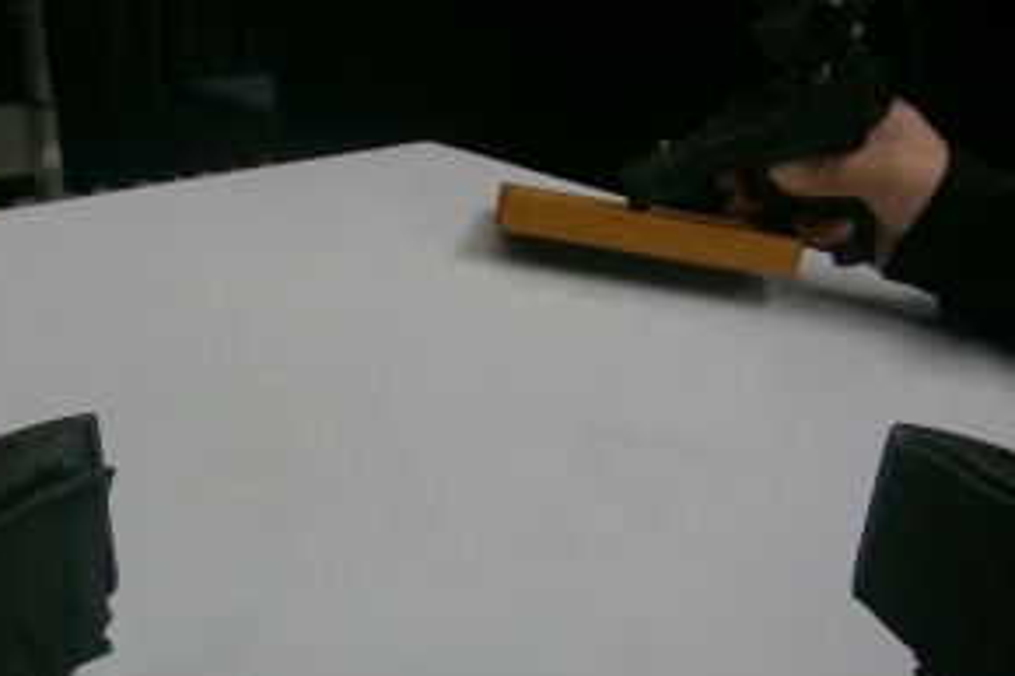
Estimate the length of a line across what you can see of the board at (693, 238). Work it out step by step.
True size: about 16.9 cm
Edges: (499, 205), (799, 256)
Apparent size = sqrt((799 - 499)^2 + (256 - 205)^2) = 304 px
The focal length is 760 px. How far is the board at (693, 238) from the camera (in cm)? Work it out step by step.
Depth = focal length * true size / apparent size = 760 * 16.9 / 304 = 42.2 cm
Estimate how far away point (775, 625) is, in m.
0.21
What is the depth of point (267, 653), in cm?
18.2
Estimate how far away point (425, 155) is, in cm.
67.7
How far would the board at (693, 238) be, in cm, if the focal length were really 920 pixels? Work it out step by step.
Depth = focal length * true size / apparent size = 920 * 16.9 / 304 = 51.1 cm
